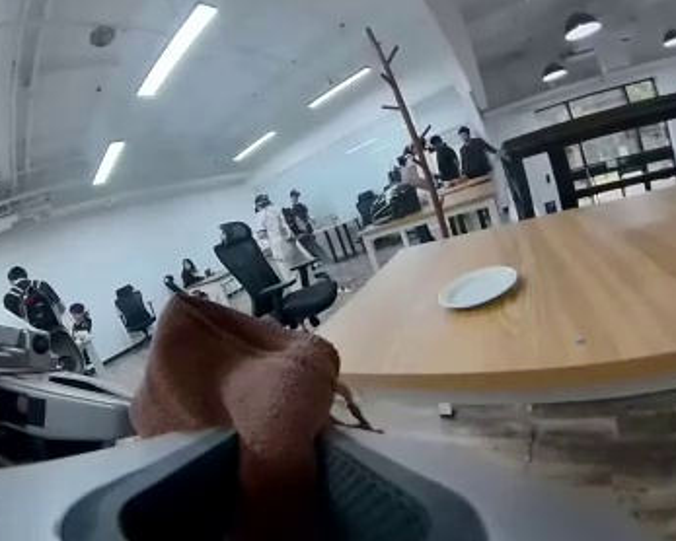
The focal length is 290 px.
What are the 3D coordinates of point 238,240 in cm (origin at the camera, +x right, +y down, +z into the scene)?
(-69.9, -22.2, 199.5)

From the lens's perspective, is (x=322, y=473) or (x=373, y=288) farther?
(x=373, y=288)

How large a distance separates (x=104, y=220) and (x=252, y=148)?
3367mm

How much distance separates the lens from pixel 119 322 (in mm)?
4103

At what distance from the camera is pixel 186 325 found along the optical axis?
10.4 centimetres

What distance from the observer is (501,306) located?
0.441 metres

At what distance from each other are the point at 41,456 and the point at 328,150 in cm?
625.0

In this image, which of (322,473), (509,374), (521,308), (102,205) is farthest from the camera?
(102,205)

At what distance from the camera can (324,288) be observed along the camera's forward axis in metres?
2.052

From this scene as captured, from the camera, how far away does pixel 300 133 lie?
5.874 meters

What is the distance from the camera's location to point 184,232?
527.1 cm

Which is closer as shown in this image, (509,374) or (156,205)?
(509,374)

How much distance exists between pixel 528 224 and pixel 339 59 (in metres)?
5.208

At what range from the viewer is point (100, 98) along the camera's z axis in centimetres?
276.7

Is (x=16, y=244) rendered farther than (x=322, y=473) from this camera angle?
Yes

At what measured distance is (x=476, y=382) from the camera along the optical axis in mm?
325

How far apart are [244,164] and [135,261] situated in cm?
305.7

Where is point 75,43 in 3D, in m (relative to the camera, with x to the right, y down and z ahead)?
(-2.517, -2.434, 1.812)

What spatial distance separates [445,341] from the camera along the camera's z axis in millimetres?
406

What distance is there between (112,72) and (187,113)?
1765 mm

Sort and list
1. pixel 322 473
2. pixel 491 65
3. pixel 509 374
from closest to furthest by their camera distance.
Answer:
pixel 322 473
pixel 509 374
pixel 491 65

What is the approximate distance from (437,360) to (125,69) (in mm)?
4327

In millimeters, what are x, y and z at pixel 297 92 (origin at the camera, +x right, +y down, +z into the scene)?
(-670, -3451, 5187)
